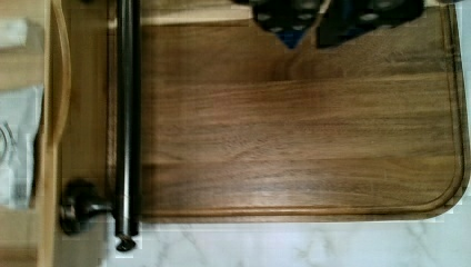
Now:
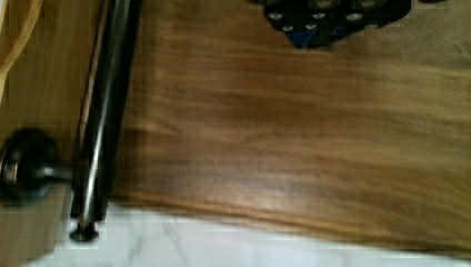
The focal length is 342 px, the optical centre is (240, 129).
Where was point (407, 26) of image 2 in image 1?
[344, 49]
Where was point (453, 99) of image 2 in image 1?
[387, 99]
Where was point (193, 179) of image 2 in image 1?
[200, 194]
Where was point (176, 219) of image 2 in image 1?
[190, 225]
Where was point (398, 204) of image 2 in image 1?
[356, 186]
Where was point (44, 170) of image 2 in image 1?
[92, 206]
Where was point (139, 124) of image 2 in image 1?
[151, 159]
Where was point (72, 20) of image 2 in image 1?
[90, 93]
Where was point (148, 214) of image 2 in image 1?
[169, 225]
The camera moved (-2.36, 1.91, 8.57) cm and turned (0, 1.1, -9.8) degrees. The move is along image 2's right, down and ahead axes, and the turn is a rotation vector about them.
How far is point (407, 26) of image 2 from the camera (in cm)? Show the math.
In image 1: (344, 49)
Lens distortion: small
With the camera's turn undone = (344, 49) rotated by (0, -1.1, 9.8) degrees = (349, 68)
Parallax in x = 349 − 407 = -58 px
Pixels from centre = 349 − 240 = 109 px
Depth = (focal length × move right − pixels from centre × move ahead) / parallax = (342 × (-2.36) − 109 × 8.57) / (-58) = (-807.12 − 934.13) / (-58) = -1741.25 / (-58) = 30.0 cm
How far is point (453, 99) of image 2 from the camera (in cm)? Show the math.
In image 1: (387, 99)
Lens distortion: small
With the camera's turn undone = (387, 99) rotated by (0, -1.1, 9.8) degrees = (382, 124)
Parallax in x = 382 − 453 = -71 px
Pixels from centre = 382 − 240 = 142 px
Depth = (focal length × move right − pixels from centre × move ahead) / parallax = (342 × (-2.36) − 142 × 8.57) / (-71) = (-807.12 − 1216.94) / (-71) = -2024.06 / (-71) = 28.5 cm
